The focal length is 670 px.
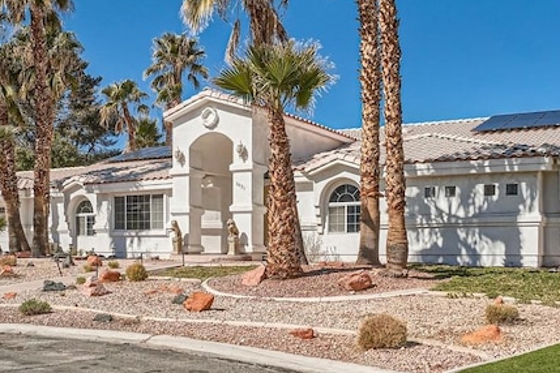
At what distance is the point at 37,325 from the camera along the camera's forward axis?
12976 millimetres

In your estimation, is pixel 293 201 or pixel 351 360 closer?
pixel 351 360

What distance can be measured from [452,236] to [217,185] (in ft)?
40.2

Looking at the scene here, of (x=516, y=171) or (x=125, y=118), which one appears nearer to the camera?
(x=516, y=171)

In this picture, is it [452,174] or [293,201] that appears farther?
[452,174]

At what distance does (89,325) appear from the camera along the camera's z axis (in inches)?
508

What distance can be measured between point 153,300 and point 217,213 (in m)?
15.5

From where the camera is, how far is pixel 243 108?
1088 inches

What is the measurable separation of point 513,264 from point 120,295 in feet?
42.7

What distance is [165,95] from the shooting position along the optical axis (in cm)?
4339

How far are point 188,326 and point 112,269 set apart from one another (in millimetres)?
11487

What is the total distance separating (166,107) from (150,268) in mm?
21746

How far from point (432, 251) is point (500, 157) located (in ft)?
13.6

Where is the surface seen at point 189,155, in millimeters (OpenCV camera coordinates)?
(-3907, -1330, 29247)

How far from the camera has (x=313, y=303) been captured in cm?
1463

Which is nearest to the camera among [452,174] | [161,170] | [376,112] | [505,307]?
[505,307]

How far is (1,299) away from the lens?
54.6ft

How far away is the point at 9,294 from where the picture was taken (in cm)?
1724

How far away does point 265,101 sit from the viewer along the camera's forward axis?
56.3 ft

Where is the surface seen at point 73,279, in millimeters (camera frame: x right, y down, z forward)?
(-6319, 2866, 20703)

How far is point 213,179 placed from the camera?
3128 cm

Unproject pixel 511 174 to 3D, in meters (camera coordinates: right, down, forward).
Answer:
(7.81, -0.42, 22.33)

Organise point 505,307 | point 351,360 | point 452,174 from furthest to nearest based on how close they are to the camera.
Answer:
point 452,174 > point 505,307 > point 351,360
